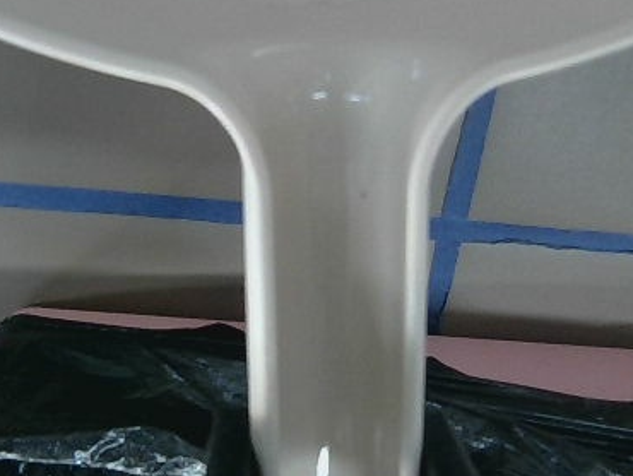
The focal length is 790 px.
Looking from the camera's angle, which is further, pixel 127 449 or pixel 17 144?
pixel 17 144

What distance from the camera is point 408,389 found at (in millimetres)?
138

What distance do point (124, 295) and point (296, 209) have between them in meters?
0.185

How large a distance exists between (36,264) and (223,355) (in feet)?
0.288

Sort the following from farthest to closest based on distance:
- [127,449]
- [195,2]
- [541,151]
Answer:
[541,151] → [127,449] → [195,2]

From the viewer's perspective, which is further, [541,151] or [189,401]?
[541,151]

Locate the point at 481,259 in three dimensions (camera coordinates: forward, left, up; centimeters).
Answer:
(31.8, -6.5, -0.9)

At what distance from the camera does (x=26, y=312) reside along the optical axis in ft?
0.972

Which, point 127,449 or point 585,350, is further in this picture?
point 585,350

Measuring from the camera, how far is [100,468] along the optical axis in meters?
0.225

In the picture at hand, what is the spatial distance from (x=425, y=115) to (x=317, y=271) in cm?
3.2

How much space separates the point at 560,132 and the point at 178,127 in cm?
14.2

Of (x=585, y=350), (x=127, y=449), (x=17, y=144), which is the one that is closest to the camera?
(x=127, y=449)

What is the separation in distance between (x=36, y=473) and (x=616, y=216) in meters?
0.234

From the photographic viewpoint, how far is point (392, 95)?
139mm

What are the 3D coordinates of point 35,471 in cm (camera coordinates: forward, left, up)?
(22.4, 8.2, -6.8)

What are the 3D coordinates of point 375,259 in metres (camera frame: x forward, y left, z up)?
(0.138, -0.010, -0.004)

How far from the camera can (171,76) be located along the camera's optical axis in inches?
5.31

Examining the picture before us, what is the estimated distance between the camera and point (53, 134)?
0.930ft

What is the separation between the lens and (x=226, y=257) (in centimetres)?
30.6

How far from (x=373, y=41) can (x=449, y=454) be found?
0.072 m

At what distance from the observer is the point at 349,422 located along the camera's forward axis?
5.47 inches

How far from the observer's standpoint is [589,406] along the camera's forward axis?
0.932 ft
